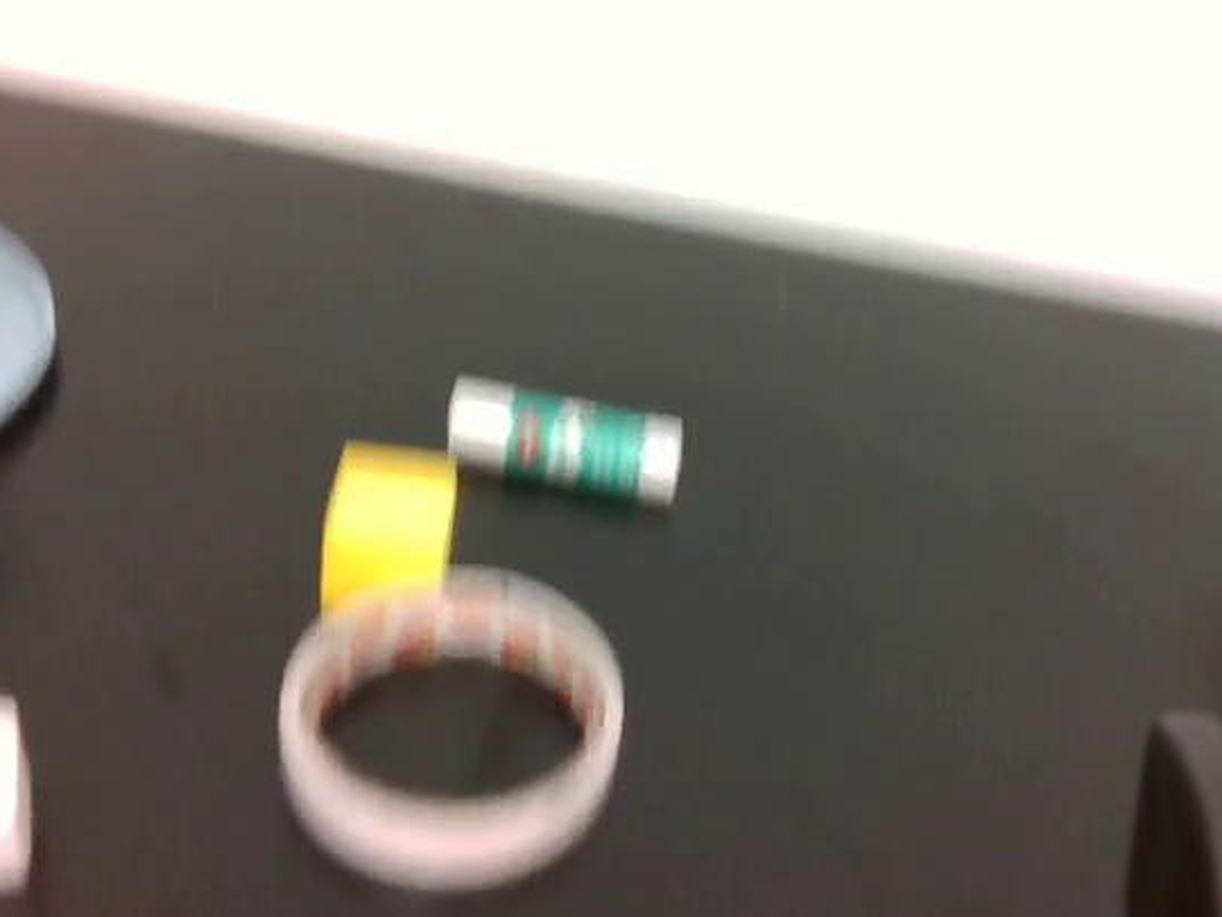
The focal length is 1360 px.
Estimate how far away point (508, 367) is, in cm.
54.9
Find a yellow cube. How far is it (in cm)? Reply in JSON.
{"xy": [388, 521], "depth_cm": 41.3}
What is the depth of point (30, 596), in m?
0.412
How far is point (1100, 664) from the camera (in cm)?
47.3
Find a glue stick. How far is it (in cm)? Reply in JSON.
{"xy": [566, 440], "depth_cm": 49.2}
